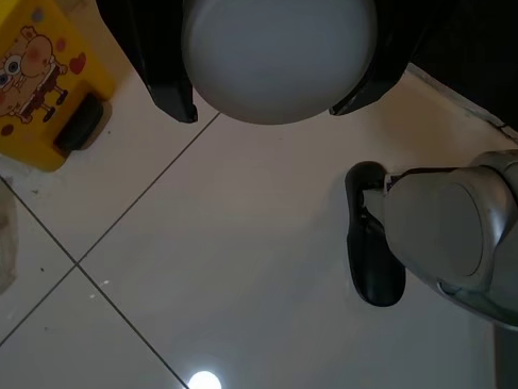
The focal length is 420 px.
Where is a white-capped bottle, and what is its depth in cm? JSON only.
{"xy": [279, 27], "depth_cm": 7.3}
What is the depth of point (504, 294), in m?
0.236
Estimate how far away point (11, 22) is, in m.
0.442
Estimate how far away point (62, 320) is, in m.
0.611
